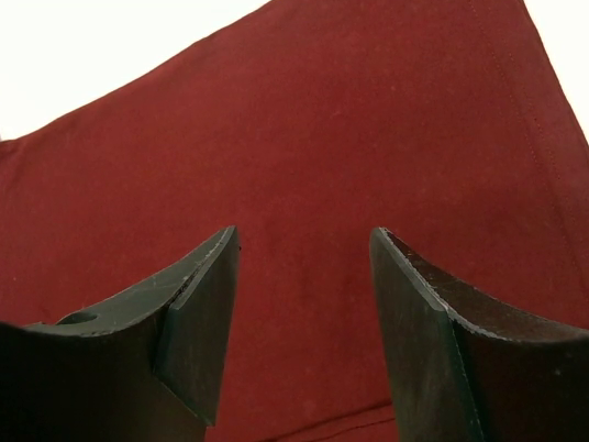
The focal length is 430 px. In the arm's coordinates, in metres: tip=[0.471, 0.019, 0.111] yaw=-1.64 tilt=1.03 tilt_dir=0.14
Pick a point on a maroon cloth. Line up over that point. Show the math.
Maroon cloth: at (388, 96)
Going straight down, the gripper lands at: (363, 237)
Offset right in the image ≈ 0.017 m
Offset up in the image ≈ 0.077 m
Image right, in the arm's axes = (cos(yaw), sin(yaw)) = (cos(-1.64), sin(-1.64)) = (-0.069, -0.998)
Image up, in the arm's axes = (-sin(yaw), cos(yaw)) = (0.998, -0.069)
Move = offset right · image right + offset up · image up = 0.017 · (-0.069, -0.998) + 0.077 · (0.998, -0.069) = (0.076, -0.022) m
New position = tip + move = (0.471, 0.019) + (0.076, -0.022) = (0.547, -0.003) m
Distance to move = √(0.076² + (-0.022)²) = 0.079 m
Lined up already (within 0.02 m)? 0.079 ≥ 0.02, so no
